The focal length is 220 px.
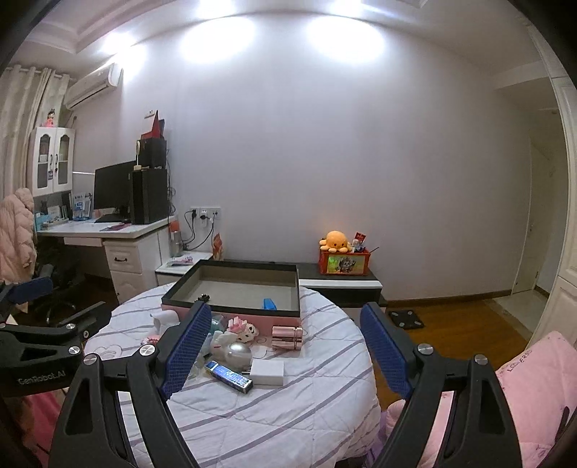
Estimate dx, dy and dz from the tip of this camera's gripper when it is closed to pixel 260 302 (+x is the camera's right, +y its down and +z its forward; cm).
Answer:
(-5.8, 9.6, 38.2)

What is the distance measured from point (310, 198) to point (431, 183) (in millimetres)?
1012

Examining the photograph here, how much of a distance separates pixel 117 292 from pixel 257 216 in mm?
1138

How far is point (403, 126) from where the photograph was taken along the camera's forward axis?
1.33 meters

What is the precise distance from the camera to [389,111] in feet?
4.27

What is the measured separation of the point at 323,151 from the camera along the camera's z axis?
4.664 ft

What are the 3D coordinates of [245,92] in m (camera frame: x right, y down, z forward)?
(-0.275, -1.107, 1.299)

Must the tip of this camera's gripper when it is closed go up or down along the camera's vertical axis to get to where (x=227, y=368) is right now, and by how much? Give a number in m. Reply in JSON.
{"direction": "down", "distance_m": 0.148}

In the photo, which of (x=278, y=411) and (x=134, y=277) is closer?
(x=278, y=411)

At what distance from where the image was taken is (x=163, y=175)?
4.478 feet

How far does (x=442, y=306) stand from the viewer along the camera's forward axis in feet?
5.56

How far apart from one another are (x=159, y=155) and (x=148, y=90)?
0.74 m

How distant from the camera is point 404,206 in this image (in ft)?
4.95

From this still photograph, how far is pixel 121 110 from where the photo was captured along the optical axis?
1.30 metres

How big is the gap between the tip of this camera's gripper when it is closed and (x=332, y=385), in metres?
0.24

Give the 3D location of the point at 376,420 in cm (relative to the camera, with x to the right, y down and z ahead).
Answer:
(13.0, 24.5, 22.1)

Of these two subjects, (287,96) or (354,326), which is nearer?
(354,326)

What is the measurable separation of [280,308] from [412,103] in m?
1.80

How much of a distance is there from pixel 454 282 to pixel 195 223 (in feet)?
7.79

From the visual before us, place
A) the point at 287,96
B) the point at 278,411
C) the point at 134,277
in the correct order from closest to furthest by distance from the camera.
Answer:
the point at 278,411 < the point at 134,277 < the point at 287,96

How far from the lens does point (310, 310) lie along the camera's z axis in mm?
483

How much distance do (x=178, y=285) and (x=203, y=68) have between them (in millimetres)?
1697

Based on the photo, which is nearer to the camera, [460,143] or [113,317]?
[113,317]

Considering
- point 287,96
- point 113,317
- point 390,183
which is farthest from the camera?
point 390,183

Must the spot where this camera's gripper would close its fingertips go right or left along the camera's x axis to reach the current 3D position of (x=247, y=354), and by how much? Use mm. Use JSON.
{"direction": "left", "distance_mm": 57}

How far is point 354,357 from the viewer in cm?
33.4

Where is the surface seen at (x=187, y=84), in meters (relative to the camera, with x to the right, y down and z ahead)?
(-0.750, -1.266, 1.264)
